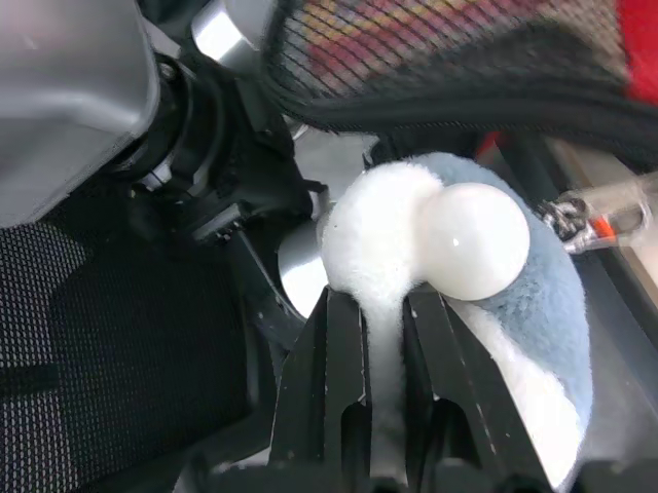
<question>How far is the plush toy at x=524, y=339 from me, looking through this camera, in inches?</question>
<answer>It's about 3.6in away.</answer>
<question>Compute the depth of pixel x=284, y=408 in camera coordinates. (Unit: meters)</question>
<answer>About 0.064m.</answer>
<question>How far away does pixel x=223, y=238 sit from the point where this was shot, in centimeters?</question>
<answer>It's roughly 22.5cm from the lens.</answer>
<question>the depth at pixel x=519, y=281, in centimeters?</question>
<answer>That's 9.2cm.</answer>
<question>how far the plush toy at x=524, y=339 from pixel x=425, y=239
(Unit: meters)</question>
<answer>Somewhere around 0.033m.</answer>
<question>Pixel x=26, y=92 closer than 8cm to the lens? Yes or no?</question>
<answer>no</answer>
